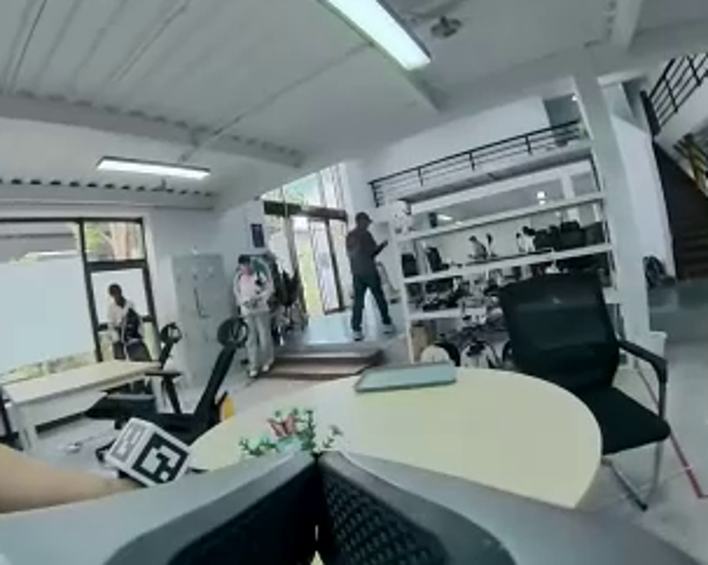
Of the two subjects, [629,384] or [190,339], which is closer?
[629,384]

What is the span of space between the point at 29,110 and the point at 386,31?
2.58 metres

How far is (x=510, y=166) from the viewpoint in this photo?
2.94 m

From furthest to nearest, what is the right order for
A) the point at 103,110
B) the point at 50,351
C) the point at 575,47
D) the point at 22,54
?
the point at 50,351 → the point at 575,47 → the point at 103,110 → the point at 22,54

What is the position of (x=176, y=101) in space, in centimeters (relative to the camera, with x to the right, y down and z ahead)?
(-150.1, -157.8, 261.5)

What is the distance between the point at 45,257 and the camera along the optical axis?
3482 millimetres

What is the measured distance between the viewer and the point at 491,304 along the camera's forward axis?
3153mm

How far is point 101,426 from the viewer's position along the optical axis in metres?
3.09

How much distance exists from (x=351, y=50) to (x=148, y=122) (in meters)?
1.90

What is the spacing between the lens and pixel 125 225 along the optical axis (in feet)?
14.20

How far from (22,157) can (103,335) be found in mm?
2463

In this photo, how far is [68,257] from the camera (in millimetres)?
3740

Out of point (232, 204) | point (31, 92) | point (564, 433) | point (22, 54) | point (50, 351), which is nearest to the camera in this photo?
point (564, 433)

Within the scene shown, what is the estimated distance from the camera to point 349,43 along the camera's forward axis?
2247mm

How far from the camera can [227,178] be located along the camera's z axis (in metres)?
4.83

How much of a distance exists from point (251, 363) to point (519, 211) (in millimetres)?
3739

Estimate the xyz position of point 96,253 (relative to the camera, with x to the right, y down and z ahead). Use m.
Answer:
(-3.419, -0.401, 3.994)

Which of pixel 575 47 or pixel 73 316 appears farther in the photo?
pixel 73 316

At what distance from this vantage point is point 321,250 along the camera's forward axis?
5.96m

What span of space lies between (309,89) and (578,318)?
9.216 feet

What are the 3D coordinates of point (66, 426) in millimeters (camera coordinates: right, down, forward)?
(-3247, 1666, 3100)

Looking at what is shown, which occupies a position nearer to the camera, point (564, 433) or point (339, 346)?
point (564, 433)

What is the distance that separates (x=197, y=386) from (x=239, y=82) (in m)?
3.83
